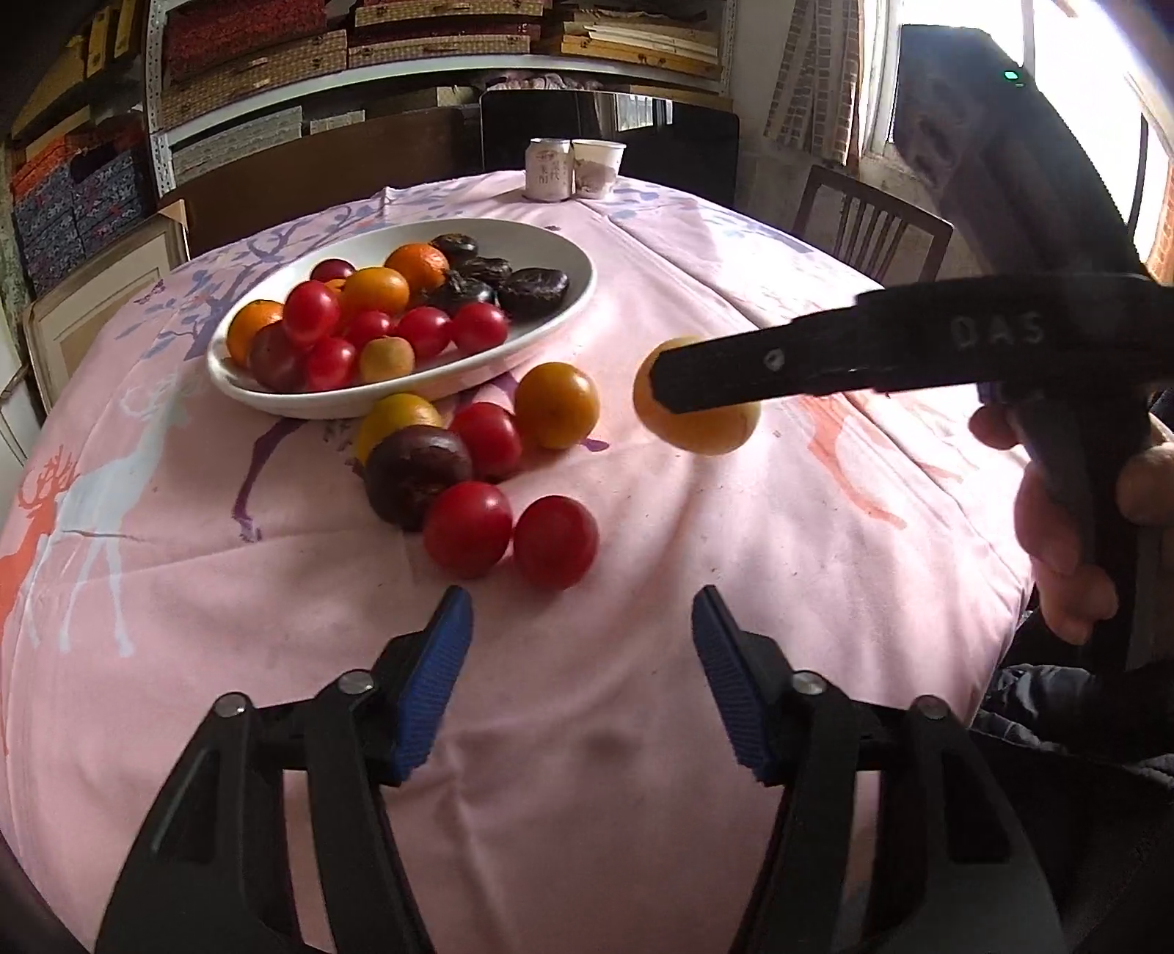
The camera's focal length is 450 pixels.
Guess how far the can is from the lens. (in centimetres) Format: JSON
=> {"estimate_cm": 48.0}
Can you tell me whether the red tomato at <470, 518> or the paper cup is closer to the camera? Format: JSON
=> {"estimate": "red tomato"}
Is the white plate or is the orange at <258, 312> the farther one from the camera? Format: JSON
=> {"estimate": "white plate"}
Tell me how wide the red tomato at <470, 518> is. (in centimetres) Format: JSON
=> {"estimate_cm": 2.9}
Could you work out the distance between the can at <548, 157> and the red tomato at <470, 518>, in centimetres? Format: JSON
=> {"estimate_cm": 55.4}
